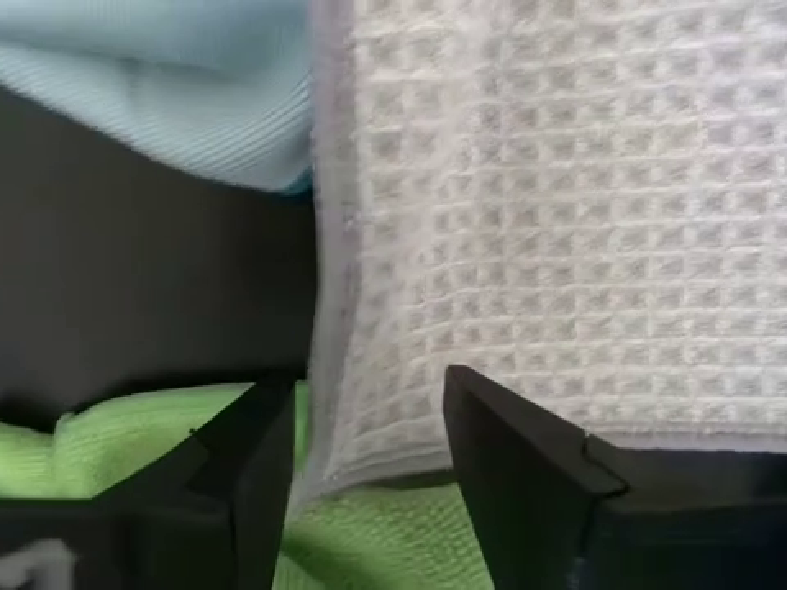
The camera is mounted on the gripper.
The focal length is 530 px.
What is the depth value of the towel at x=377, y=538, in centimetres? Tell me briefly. Somewhere near 11.6 cm.
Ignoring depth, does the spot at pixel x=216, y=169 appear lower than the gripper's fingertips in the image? Nope.
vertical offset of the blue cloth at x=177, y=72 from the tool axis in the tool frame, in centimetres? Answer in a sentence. The TCP, moving up or down in the tool frame to center on the blue cloth at x=177, y=72, needs to go 6.1 cm up.
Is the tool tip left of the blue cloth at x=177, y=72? Nope.
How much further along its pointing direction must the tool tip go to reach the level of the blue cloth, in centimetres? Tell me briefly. 1.8 cm along the approach axis.
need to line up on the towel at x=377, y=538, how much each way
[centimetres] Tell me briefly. About 0.3 cm to the right and 3.4 cm down.
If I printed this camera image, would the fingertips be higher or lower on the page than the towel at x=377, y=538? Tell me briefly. In the camera image, the fingertips appear higher than the towel at x=377, y=538.
